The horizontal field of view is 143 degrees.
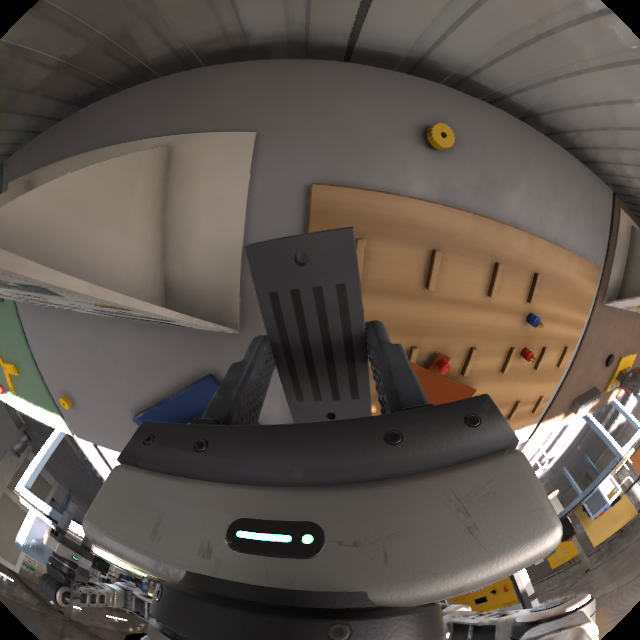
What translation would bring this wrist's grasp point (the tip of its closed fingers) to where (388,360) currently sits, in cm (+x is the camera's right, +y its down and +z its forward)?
(3.0, 0.4, -4.7)

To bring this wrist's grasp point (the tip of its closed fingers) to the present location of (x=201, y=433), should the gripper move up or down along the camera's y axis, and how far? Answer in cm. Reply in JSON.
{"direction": "down", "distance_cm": 1.9}

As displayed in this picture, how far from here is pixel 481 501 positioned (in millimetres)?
33

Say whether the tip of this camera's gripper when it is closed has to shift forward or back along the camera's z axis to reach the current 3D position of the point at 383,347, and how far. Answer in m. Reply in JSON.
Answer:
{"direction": "back", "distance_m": 0.037}

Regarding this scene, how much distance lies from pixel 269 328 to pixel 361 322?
0.05 metres

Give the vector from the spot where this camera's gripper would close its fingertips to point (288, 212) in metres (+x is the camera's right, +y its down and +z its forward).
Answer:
(-0.027, -0.108, 0.058)

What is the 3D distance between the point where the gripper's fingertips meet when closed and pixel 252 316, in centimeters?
11.8

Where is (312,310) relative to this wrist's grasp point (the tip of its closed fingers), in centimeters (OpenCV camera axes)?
(-0.3, -1.9, -1.7)

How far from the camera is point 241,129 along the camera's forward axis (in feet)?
0.57

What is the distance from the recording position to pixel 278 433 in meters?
0.06

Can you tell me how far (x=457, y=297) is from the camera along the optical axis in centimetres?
24.5

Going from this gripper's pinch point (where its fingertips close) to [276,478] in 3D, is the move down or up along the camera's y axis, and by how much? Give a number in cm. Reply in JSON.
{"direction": "down", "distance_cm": 2.1}

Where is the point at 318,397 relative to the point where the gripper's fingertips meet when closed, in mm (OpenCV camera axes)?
(0, 36, 8)

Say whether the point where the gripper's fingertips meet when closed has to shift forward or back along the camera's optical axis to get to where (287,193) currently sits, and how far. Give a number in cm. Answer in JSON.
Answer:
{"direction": "forward", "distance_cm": 5.1}

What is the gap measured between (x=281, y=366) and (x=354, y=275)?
71mm

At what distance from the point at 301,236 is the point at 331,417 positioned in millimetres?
121

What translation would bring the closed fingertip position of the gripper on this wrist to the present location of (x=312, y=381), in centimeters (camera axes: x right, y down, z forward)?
(-0.4, 2.4, 0.3)

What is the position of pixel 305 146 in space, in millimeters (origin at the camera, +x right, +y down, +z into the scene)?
(-13, -150, 186)

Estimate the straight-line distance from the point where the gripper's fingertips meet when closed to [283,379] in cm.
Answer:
3.3

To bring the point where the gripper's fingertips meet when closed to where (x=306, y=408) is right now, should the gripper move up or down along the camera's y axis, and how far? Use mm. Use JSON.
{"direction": "down", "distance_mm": 46}
